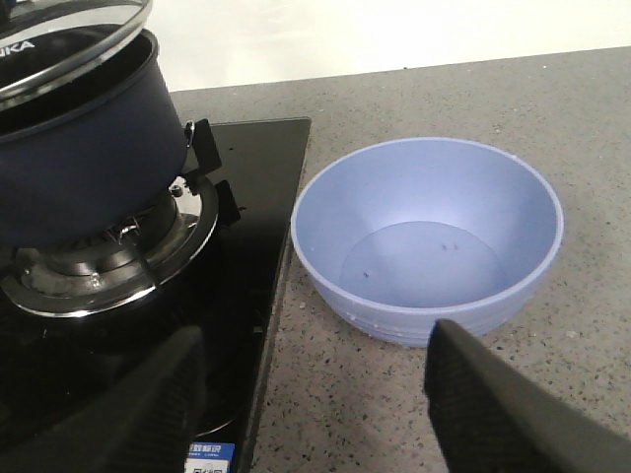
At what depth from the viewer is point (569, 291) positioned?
12.12 inches

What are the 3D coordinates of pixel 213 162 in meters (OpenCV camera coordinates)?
(-0.097, -0.059, 0.441)

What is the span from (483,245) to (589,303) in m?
0.070

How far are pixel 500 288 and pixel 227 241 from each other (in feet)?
0.678

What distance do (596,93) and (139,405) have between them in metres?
0.517

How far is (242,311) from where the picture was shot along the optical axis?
1.084 ft

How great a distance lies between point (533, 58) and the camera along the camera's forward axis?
0.540 meters

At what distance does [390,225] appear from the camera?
1.170 ft

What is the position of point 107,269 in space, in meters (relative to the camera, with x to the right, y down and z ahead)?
(-0.157, 0.032, 0.360)

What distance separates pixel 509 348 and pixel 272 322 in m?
0.147

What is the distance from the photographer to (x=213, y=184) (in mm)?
449

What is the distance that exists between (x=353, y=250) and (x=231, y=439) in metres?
0.145

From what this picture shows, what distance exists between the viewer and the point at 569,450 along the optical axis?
0.064 m

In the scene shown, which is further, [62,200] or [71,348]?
[71,348]

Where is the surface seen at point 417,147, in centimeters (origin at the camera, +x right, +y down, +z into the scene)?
(6.8, -5.4, 33.4)

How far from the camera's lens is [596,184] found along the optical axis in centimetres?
37.8

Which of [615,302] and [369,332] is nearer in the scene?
[369,332]

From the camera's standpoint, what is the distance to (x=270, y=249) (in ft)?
1.223

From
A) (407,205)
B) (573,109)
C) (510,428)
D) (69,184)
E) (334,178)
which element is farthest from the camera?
(573,109)

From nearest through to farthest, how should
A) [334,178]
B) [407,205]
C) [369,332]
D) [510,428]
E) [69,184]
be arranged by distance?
1. [510,428]
2. [369,332]
3. [69,184]
4. [334,178]
5. [407,205]

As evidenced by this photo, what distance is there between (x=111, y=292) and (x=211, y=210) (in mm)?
103

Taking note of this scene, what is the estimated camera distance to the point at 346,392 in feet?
0.916

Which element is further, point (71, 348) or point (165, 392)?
point (71, 348)
